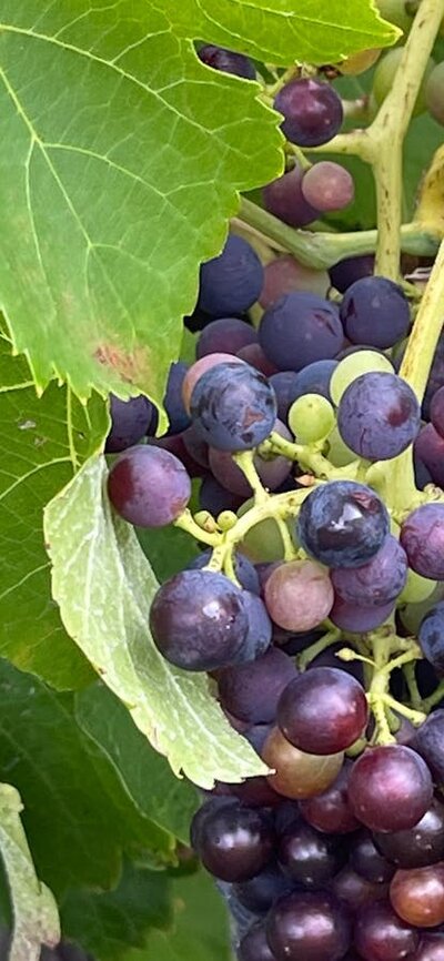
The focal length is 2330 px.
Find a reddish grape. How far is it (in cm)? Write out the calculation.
Pixel: (331, 716)
Endpoints: (298, 747), (349, 674)
Size in pixels = √((349 - 298)² + (747 - 674)²) = 89 px
True size ≈ 1.5 cm
Depth = focal length · true size / size in pixels = 2330 · 1.5 / 89 = 39.3 cm
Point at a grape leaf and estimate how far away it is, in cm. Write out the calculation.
Pixel: (124, 637)
Endpoints: (58, 495), (213, 781)
Size in pixels = √((213 - 58)² + (781 - 495)²) = 325 px
True size ≈ 5.6 cm
Depth = focal length · true size / size in pixels = 2330 · 5.6 / 325 = 40.1 cm
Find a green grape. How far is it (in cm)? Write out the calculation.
Pixel: (356, 370)
Endpoints: (330, 386), (384, 354)
Size in pixels = √((384 - 330)² + (386 - 354)²) = 63 px
True size ≈ 1.1 cm
Depth = focal length · true size / size in pixels = 2330 · 1.1 / 63 = 40.7 cm
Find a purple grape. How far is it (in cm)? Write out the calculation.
Pixel: (199, 620)
Endpoints: (178, 574), (219, 667)
Size in pixels = √((219 - 178)² + (667 - 574)²) = 102 px
True size ≈ 1.7 cm
Depth = focal length · true size / size in pixels = 2330 · 1.7 / 102 = 38.8 cm
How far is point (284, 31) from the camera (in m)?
0.413
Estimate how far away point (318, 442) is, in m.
0.414
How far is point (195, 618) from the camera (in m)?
0.383
